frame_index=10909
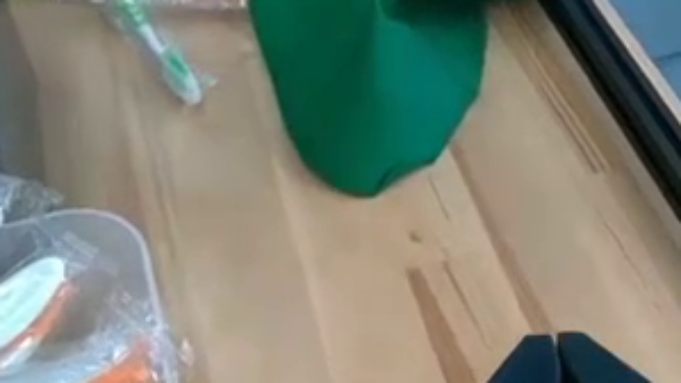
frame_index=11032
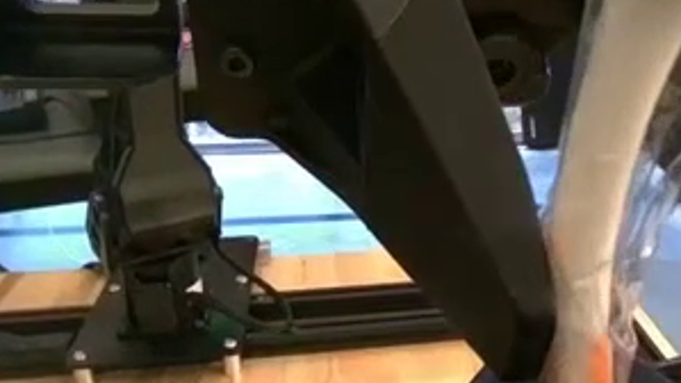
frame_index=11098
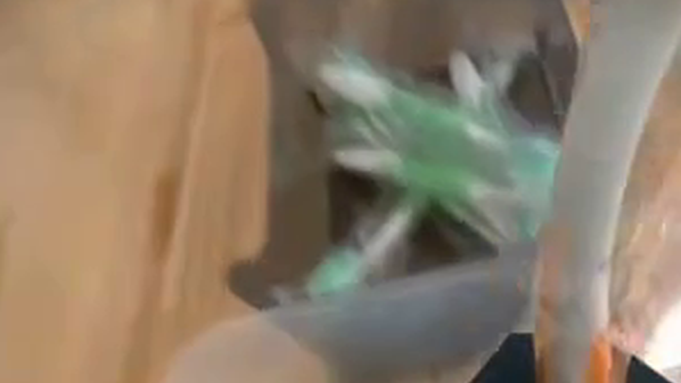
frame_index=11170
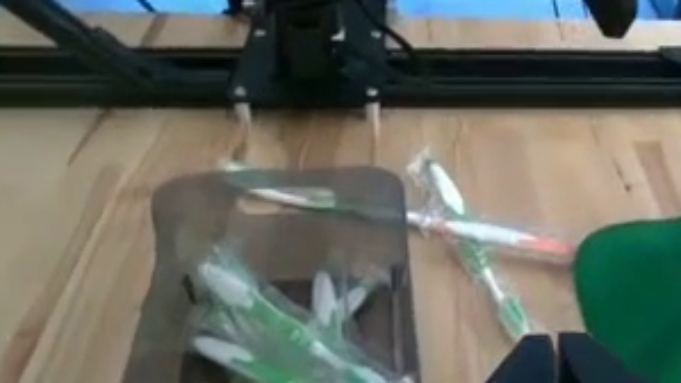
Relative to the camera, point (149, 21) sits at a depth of 79.6 cm.
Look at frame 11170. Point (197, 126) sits 64.3 cm from the camera.
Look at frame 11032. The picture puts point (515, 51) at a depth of 13.6 cm.
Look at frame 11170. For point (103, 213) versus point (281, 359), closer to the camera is point (281, 359).
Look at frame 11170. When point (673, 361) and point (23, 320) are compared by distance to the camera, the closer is point (673, 361).
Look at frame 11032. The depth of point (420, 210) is 7.9 cm.
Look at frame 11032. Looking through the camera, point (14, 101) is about 102.0 cm away.
